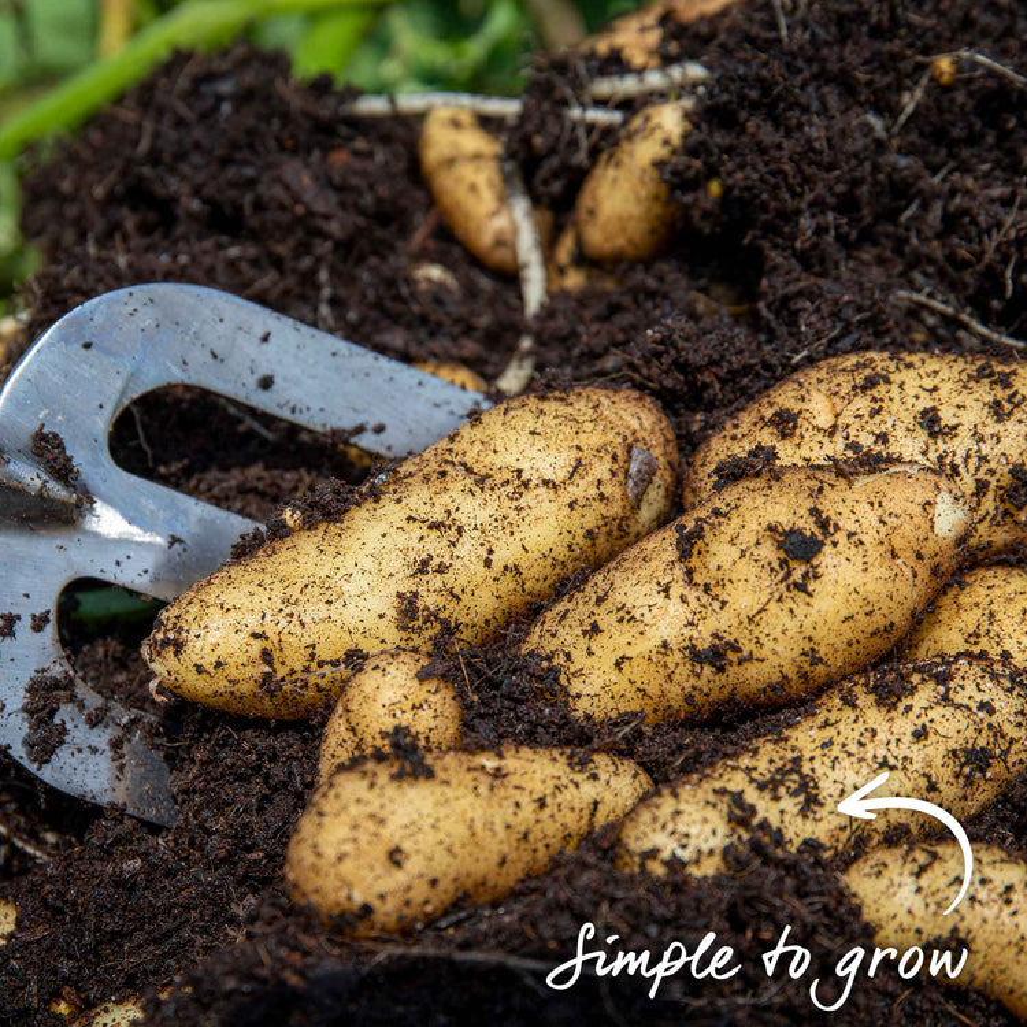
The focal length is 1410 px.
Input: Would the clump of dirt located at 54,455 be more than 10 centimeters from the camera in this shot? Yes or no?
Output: yes
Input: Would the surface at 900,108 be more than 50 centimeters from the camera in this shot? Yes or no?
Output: no
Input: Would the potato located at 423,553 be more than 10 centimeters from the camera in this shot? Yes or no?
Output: yes
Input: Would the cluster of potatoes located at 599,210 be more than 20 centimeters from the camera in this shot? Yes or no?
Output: yes
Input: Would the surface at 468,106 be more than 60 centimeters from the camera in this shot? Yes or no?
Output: no
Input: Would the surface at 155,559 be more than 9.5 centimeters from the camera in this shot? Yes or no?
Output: yes
